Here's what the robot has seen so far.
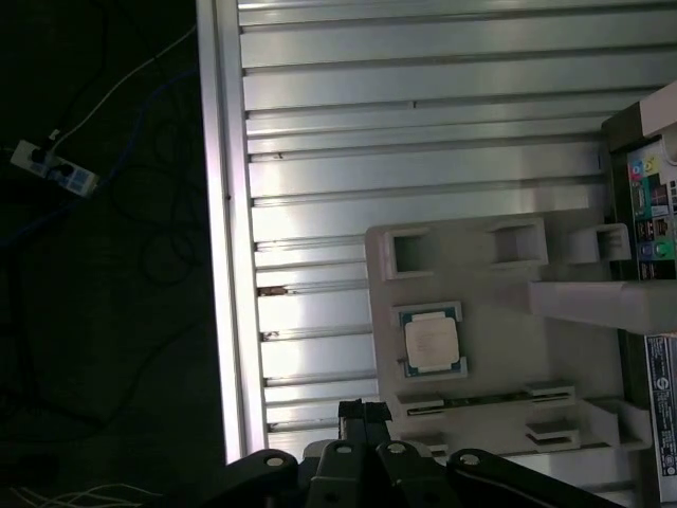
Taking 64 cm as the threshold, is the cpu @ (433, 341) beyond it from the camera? nope
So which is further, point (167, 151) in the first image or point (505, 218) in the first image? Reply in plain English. Point (167, 151) in the first image is deeper.
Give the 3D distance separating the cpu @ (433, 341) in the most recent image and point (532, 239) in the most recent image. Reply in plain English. Approximately 11.7 cm.
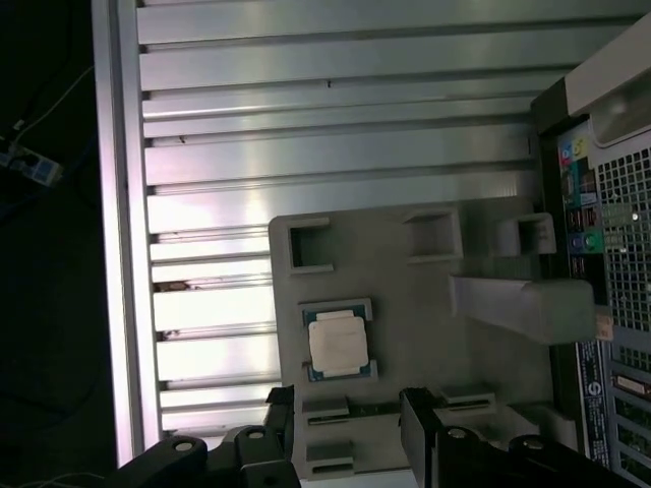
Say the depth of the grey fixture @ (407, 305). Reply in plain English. 32.2 cm, roughly.
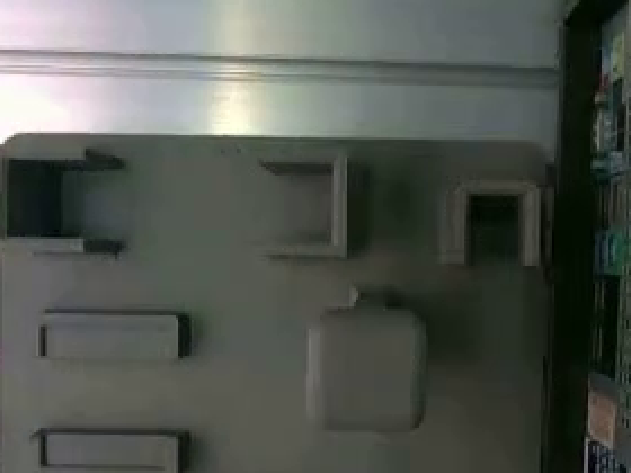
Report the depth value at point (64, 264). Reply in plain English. About 36.4 cm from the camera.
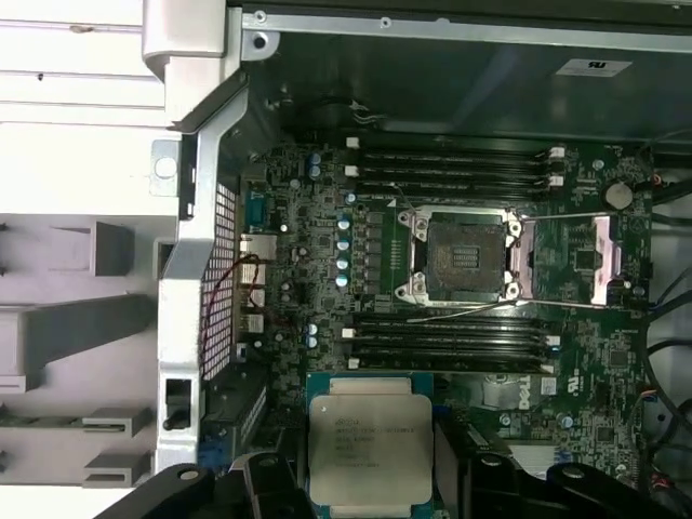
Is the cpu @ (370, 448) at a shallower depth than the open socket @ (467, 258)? yep
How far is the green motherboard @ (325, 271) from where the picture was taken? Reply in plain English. Its depth is about 32.1 cm.
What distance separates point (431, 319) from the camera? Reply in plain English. I'd say 32.1 cm.
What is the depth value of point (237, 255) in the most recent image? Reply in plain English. Depth: 28.7 cm.
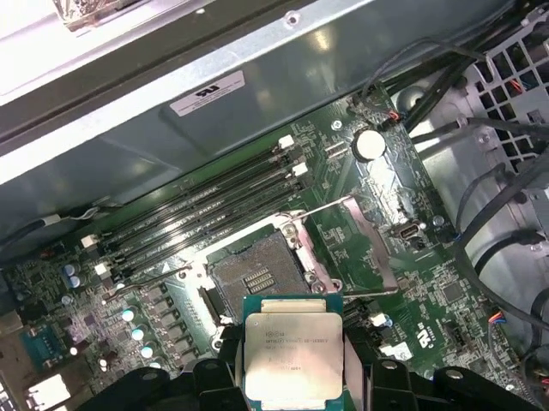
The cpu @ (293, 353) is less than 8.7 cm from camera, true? nope
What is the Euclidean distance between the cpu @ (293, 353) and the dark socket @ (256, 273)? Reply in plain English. 10.3 cm or so.
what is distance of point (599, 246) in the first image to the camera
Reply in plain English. 35.8 cm, roughly.
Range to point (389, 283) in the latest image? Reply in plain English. Somewhere near 24.6 cm.
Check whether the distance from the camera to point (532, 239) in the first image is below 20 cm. nope
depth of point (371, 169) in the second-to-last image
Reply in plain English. Depth: 31.9 cm.
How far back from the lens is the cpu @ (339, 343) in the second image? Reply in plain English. Estimated at 30.5 cm.
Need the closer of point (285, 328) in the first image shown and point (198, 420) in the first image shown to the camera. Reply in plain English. I'd say point (285, 328) in the first image shown.
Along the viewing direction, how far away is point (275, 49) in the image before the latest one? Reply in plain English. That's 17.1 cm.
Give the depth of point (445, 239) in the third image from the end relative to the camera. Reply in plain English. It's 33.8 cm away.
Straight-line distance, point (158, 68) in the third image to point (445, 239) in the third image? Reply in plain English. It comes to 13.4 cm.
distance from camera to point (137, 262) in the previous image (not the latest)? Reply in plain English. I'd estimate 32.7 cm.
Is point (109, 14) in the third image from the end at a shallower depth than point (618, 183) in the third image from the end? nope
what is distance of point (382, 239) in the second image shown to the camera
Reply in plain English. Around 32.3 cm.
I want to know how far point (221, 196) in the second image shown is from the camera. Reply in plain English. About 32.8 cm.
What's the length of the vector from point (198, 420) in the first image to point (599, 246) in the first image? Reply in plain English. 111.6 cm or so.
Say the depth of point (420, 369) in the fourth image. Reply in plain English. Roughly 30.9 cm from the viewpoint.
